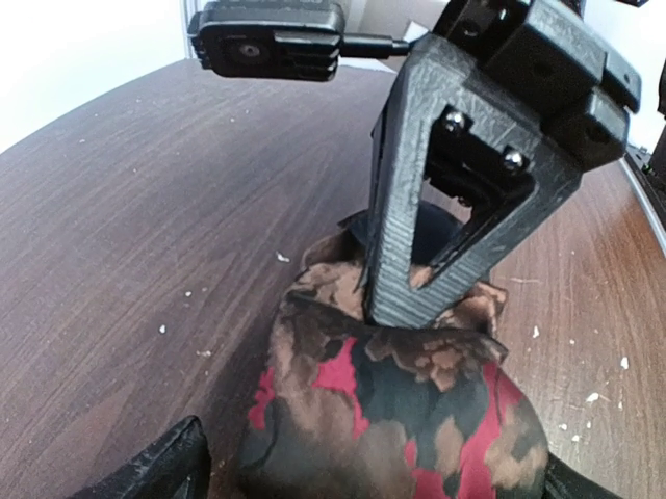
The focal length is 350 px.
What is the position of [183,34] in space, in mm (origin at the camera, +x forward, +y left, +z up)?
(549, 314, 447)

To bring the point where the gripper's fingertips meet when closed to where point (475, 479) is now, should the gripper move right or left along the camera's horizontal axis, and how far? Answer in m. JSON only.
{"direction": "right", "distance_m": 0.024}

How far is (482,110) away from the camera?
8.8 cm

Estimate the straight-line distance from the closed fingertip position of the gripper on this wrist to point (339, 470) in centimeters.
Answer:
4.0

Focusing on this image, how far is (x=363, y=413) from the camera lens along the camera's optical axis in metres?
0.06

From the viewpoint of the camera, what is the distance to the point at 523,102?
0.09 meters

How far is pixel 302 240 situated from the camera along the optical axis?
7.14 inches

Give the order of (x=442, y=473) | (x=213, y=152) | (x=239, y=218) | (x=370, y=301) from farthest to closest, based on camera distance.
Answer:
(x=213, y=152), (x=239, y=218), (x=370, y=301), (x=442, y=473)

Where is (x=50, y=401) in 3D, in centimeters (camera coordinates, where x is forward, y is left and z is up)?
(10.5, 12.4, -6.0)

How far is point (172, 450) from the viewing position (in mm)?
72

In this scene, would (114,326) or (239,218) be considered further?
(239,218)

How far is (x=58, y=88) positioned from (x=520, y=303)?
24.26 inches

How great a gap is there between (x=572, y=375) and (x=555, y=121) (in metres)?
0.11

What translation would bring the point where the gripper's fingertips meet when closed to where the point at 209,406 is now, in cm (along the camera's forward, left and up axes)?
(2.2, 4.9, -0.1)

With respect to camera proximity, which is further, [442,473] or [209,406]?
[209,406]

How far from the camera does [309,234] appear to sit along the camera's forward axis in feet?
0.61

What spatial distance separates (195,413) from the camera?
11.2 centimetres

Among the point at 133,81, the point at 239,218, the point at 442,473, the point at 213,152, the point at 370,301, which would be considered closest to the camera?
the point at 442,473

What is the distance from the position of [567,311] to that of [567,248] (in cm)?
5.4

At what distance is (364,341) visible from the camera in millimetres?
74

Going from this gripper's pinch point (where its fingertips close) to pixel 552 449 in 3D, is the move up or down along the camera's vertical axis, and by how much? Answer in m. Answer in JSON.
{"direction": "down", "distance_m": 0.019}

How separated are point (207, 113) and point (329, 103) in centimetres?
12.5

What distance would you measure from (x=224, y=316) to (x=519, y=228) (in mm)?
120

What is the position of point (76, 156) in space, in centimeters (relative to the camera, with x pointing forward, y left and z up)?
(26.2, 25.6, 10.0)

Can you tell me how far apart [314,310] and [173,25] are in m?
0.70

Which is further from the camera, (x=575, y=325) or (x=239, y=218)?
(x=239, y=218)

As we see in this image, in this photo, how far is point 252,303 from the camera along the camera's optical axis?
151mm
